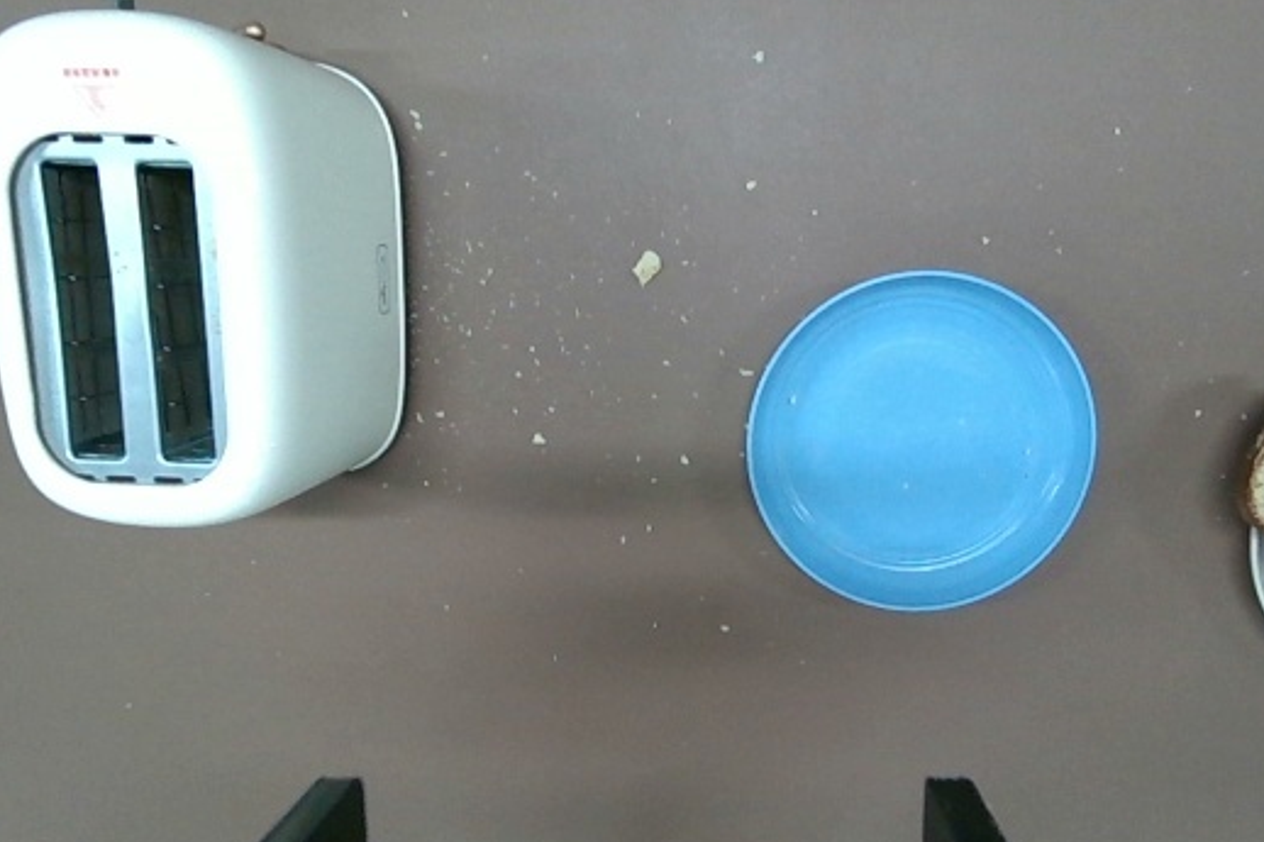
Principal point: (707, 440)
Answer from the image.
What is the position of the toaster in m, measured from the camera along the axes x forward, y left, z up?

(0.421, 0.233, 0.115)

